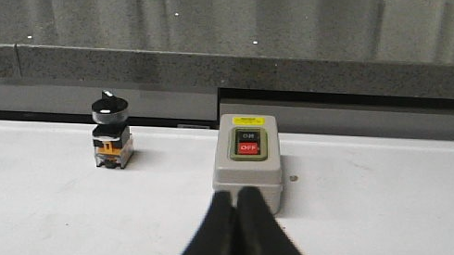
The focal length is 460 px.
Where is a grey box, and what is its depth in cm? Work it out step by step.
Pixel: (248, 175)
Edges: (214, 160), (282, 165)
Span in pixels = √((282 - 214)² + (165 - 160)²) = 68 px
Physical span ≈ 5.9 cm
Depth = focal length × physical span / span in pixels = 460 × 5.9 / 68 = 39.9 cm
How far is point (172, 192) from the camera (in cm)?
43.0
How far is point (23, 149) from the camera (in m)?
0.489
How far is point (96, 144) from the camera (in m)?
0.448
